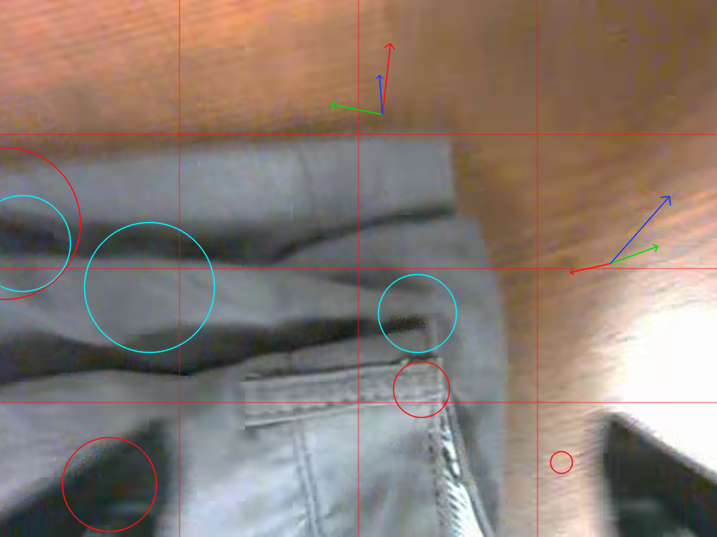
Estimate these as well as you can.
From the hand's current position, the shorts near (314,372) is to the left.
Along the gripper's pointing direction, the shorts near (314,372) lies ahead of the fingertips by 4.2 centimetres.
